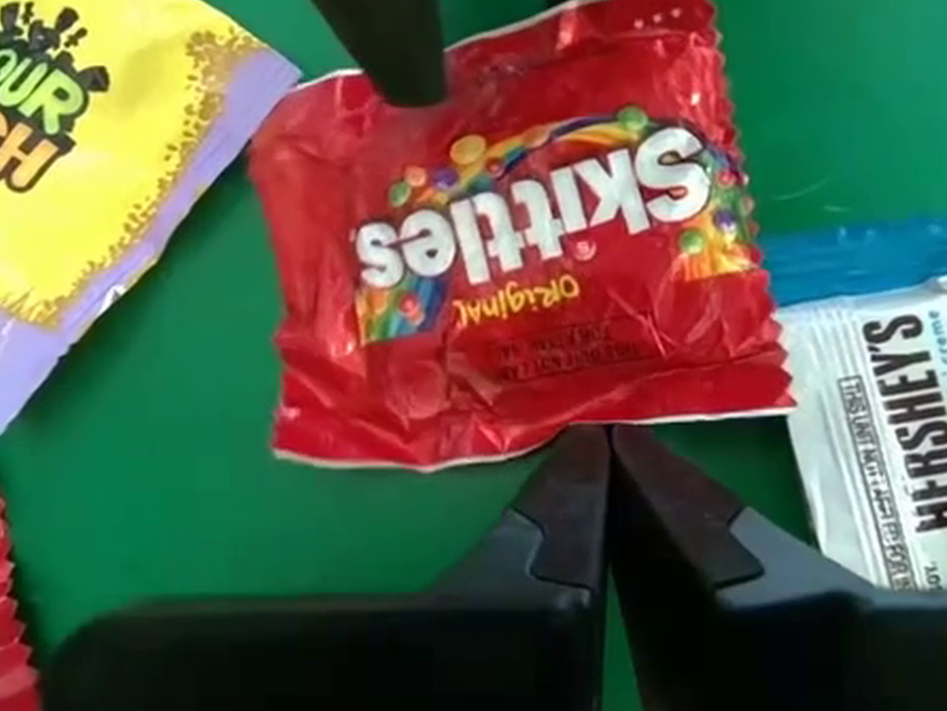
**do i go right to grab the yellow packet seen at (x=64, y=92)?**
no

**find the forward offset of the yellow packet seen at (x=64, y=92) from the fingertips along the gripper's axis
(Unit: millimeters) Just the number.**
44

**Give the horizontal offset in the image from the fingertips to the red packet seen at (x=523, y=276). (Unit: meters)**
left by 0.014

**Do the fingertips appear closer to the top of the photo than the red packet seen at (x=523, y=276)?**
no

